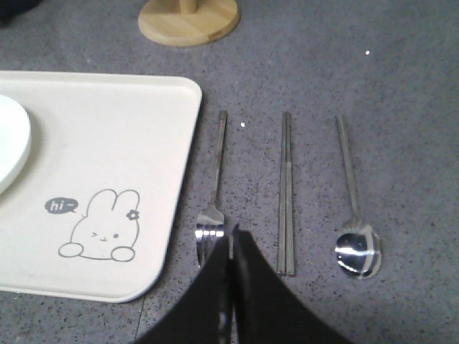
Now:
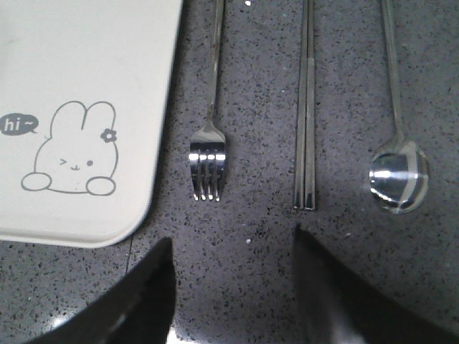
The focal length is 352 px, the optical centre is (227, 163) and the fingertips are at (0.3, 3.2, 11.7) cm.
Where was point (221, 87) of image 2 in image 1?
[221, 181]
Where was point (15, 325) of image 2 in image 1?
out of view
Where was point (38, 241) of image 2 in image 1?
[67, 295]
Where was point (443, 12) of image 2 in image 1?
[384, 134]
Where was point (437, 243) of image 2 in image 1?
[392, 304]
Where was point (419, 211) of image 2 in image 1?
[376, 278]
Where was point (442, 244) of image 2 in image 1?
[397, 304]
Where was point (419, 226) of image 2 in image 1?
[377, 290]
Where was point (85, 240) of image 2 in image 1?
[106, 297]
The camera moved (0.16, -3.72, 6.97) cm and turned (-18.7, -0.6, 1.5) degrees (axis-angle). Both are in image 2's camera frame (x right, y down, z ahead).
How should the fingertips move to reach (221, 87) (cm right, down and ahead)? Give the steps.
Match in image 1: (221, 181)
Lens distortion: small
Without the rotation = (221, 181) rotated by (18.7, 0.6, -1.5) degrees = (223, 64)
Parallax in y = 64 - 87 = -23 px
Pixels from centre = 64 - 163 = -99 px
Depth = (focal length · move down - pixels from centre · move ahead) / parallax = (352 · (-3.72) - (-99) · 6.97) / (-23) = (-1309.44 - (-690.03)) / (-23) = -619.41 / (-23) = 26.9 cm
Right of the camera = (x - centre x) · depth / focal length = (221 - 227) · 26.9 / 352 = -0.5 cm
Down from the camera = (y - centre y) · depth / focal length = (87 - 163) · 26.9 / 352 = -5.8 cm
Offset = (right, down, depth) - fingertips = (-0.5, -5.8, 26.9) - (0.3, 3.2, 11.7) = (-0.8, -9.0, 15.2) cm
Between the fingers? no
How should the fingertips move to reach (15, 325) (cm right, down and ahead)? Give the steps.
Match in image 1: out of view, so can't triangulate
Depth ≈ 21.9 cm
Right of the camera ≈ -13.1 cm
Down from the camera ≈ 9.9 cm
Offset = (right, down, depth) - fingertips = (-13.1, 9.9, 21.9) - (0.3, 3.2, 11.7) = (-13.4, 6.7, 10.2) cm
Between the fingers? no
